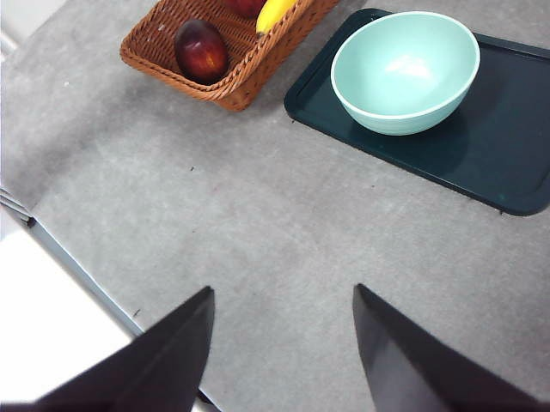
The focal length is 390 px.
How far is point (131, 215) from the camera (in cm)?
42.3
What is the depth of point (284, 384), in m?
0.30
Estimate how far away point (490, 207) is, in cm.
31.2
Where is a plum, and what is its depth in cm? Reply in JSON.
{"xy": [200, 51], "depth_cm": 42.5}
